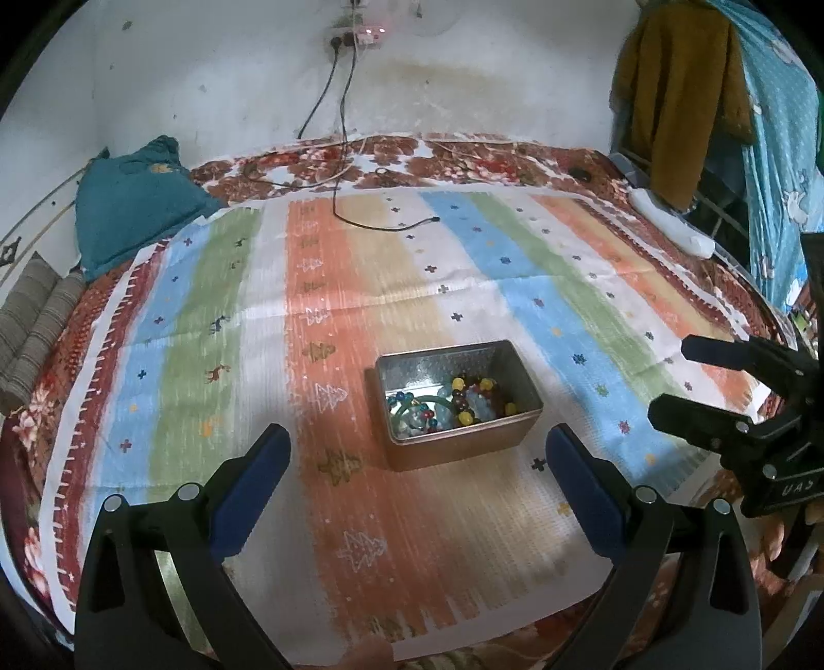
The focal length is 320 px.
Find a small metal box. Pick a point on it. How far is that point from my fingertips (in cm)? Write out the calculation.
Where the fingertips would meet: pixel (416, 422), depth ≈ 13.1 cm
Small metal box: pixel (416, 373), depth ≈ 31.9 cm
Ahead = object depth − fingertip depth = 31.9 − 13.1 = 18.8 cm
Right of the fingertips ≈ -0.1 cm
Down from the fingertips ≈ -0.1 cm
Straight-line distance = √(ahead² + right² + down²) = √(18.8² + (-0.1)² + (-0.1)²) = 18.8 cm
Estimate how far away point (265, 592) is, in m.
0.17
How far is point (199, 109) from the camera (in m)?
0.63
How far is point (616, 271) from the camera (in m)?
0.58
